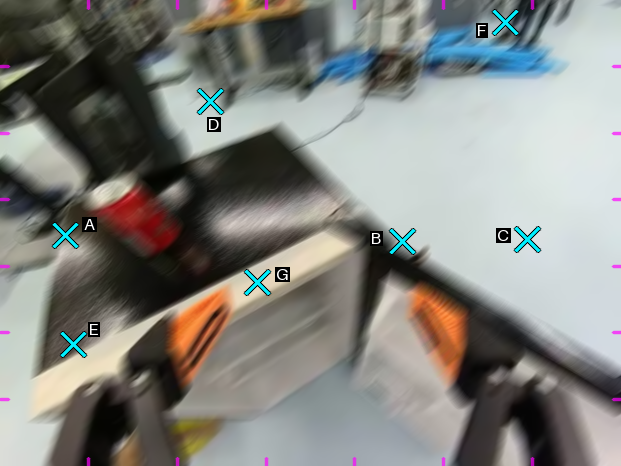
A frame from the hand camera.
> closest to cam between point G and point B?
point G
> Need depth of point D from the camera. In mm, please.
2702
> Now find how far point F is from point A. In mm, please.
5637
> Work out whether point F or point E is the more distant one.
point F
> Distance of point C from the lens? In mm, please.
1229
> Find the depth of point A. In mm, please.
395
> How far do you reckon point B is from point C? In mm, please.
657
